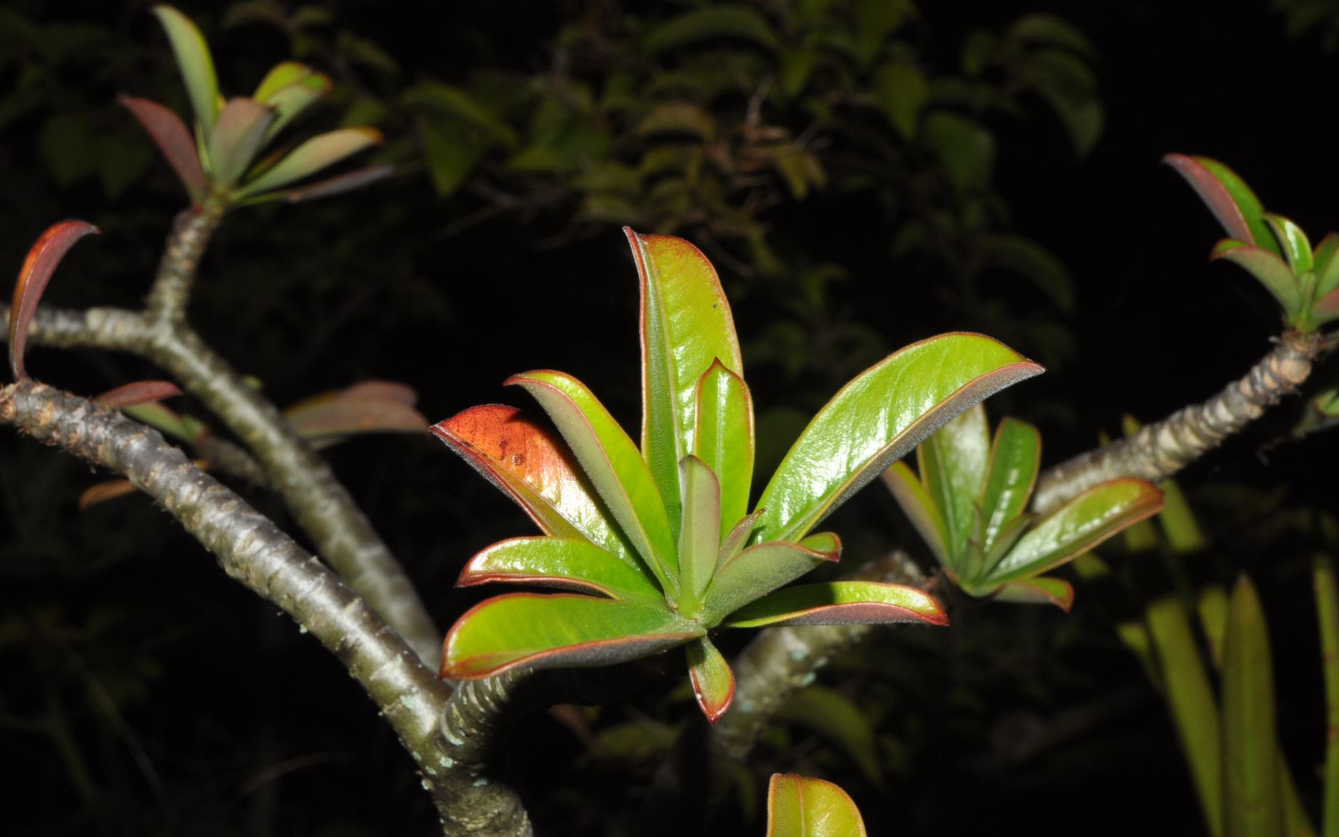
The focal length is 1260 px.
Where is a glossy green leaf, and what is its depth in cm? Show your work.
Pixel: (676, 349)
Edges: (671, 522), (682, 238)
Size in pixels = sqrt((682 - 671)**2 + (522 - 238)**2) = 284 px
Actual size ~ 8.7 cm
Depth = focal length * actual size / size in pixels = 1260 * 8.7 / 284 = 38.6 cm
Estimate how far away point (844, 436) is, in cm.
36.6
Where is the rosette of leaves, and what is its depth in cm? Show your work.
Pixel: (690, 493)
Edges: (449, 632), (1017, 353)
Size in pixels = sqrt((1017 - 449)**2 + (632 - 353)**2) = 633 px
Actual size ~ 18.1 cm
Depth = focal length * actual size / size in pixels = 1260 * 18.1 / 633 = 36.0 cm
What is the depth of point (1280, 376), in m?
0.459
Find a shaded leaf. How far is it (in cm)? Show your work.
Pixel: (881, 425)
Edges: (758, 521), (996, 342)
Size in pixels = sqrt((996 - 758)**2 + (521 - 342)**2) = 298 px
Actual size ~ 8.5 cm
Depth = focal length * actual size / size in pixels = 1260 * 8.5 / 298 = 35.9 cm
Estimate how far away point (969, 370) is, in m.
0.352
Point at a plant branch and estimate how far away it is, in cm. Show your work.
Pixel: (1185, 427)
Edges: (1033, 508), (1319, 350)
Size in pixels = sqrt((1319 - 1033)**2 + (508 - 350)**2) = 327 px
Actual size ~ 12.9 cm
Depth = focal length * actual size / size in pixels = 1260 * 12.9 / 327 = 49.7 cm
